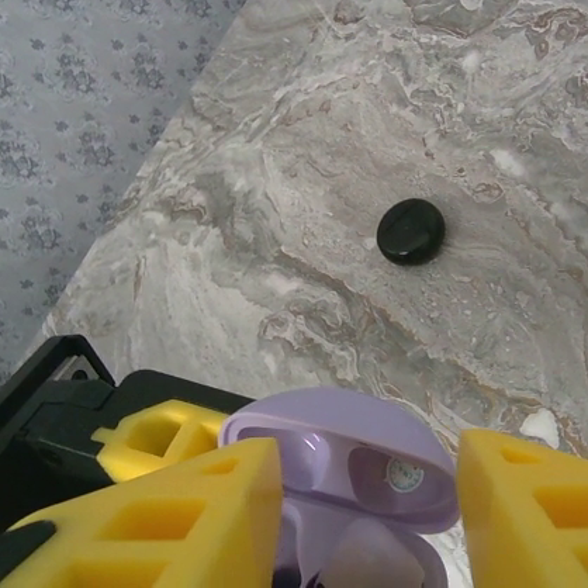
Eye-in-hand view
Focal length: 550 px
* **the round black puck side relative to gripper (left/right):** Right
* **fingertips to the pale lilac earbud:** Right by 0.0 inches; down by 0.7 inches; back by 0.3 inches
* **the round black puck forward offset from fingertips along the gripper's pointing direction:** 10.8 inches
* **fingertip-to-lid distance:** 0.3 inches
